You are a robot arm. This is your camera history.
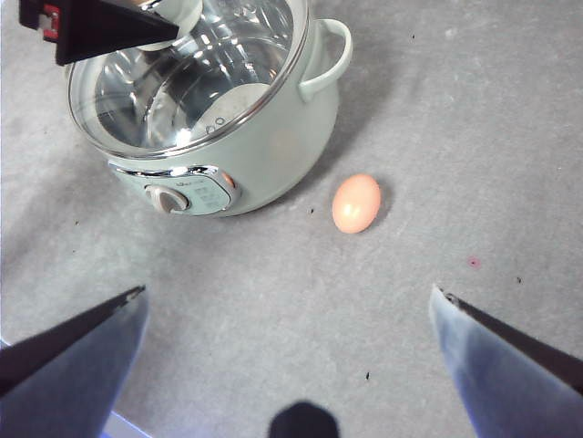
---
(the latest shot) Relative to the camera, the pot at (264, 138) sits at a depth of 0.338 m.
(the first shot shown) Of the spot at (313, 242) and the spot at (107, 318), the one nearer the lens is the spot at (107, 318).
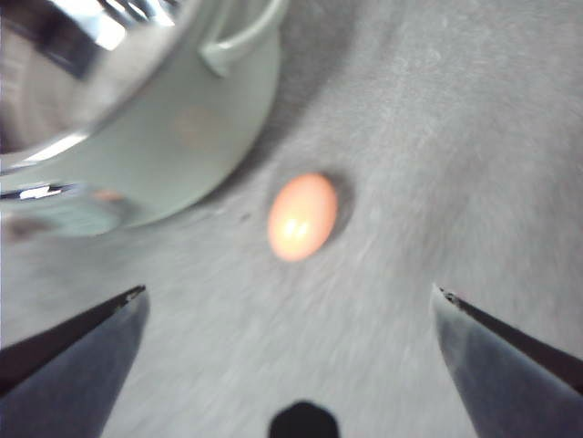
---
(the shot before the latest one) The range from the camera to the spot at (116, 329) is 0.102 m.
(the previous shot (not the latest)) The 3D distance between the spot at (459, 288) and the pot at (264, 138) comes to 0.208 m.
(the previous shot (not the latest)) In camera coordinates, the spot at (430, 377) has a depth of 0.331 m.
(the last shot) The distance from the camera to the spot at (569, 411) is 0.078 m.
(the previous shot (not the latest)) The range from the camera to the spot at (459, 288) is 0.350 m.
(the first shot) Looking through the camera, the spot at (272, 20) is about 0.391 m away.
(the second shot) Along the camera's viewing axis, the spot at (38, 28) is 0.301 m out.
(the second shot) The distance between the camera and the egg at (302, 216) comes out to 0.263 m.
